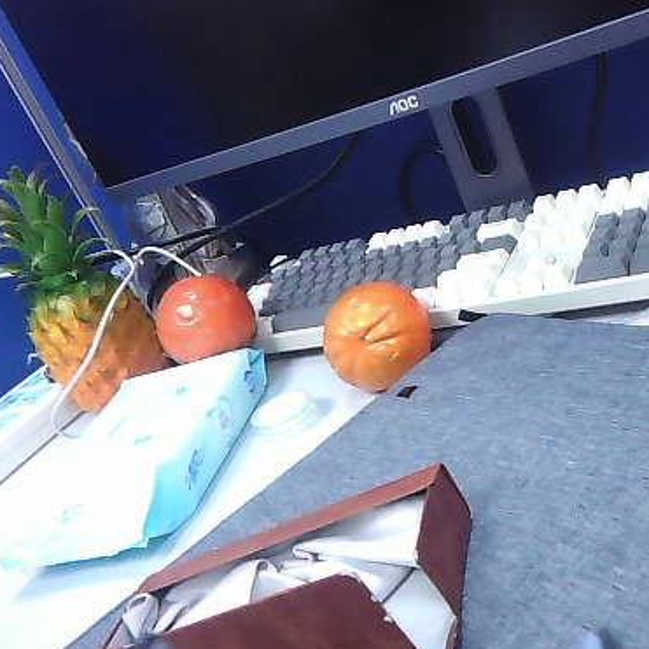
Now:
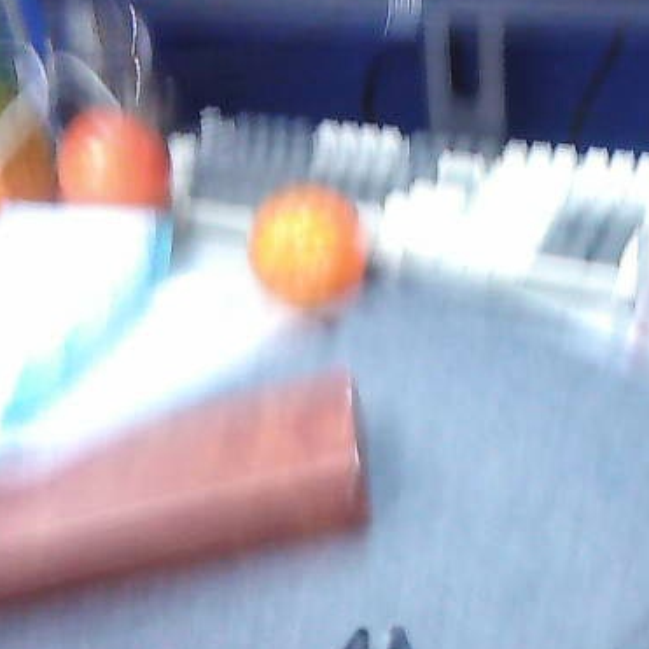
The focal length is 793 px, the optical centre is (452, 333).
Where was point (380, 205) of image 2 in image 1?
[433, 286]
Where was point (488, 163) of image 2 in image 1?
[521, 221]
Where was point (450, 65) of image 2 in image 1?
[465, 149]
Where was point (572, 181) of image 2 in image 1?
[598, 208]
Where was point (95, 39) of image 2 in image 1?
[170, 230]
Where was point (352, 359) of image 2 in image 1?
[430, 416]
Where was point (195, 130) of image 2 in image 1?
[268, 278]
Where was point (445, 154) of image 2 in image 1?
[482, 228]
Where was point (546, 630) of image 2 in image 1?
[639, 586]
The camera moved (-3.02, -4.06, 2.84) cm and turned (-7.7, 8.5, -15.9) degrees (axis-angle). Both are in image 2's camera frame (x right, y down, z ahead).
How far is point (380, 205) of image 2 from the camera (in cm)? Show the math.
Same point in image 1: (433, 286)
Lens distortion: small
With the camera's turn undone = (433, 286) rotated by (7.7, -8.5, 15.9) degrees = (343, 157)
Shift in y = 157 - 205 = -48 px
Pixels from centre = 157 - 333 = -176 px
Depth = (focal length × move down - pixels from centre × move ahead) / shift = (793 × (-4.06) - (-176) × 2.84) / (-48) = (-3219.58 - (-499.84)) / (-48) = -2719.74 / (-48) = 56.7 cm
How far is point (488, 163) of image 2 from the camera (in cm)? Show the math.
Same point in image 1: (521, 221)
Lens distortion: small
With the camera's turn undone = (521, 221) rotated by (7.7, -8.5, 15.9) degrees = (448, 119)
Shift in y = 119 - 163 = -44 px
Pixels from centre = 119 - 333 = -214 px
Depth = (focal length × move down - pixels from centre × move ahead) / shift = (793 × (-4.06) - (-214) × 2.84) / (-44) = (-3219.58 - (-607.76)) / (-44) = -2611.82 / (-44) = 59.4 cm
